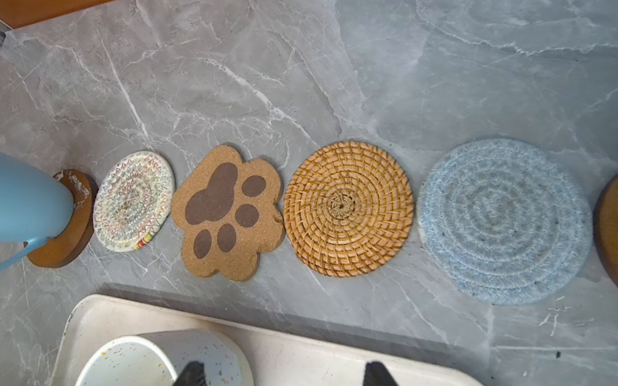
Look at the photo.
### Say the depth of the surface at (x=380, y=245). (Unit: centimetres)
About 25.8 cm.

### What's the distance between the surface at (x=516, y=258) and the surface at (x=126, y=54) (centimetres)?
About 48.1 cm.

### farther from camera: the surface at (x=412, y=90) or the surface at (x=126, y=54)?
The surface at (x=126, y=54).

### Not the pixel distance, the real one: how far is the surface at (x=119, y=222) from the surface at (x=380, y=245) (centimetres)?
About 27.0 cm.

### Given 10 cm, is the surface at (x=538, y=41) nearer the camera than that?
No.

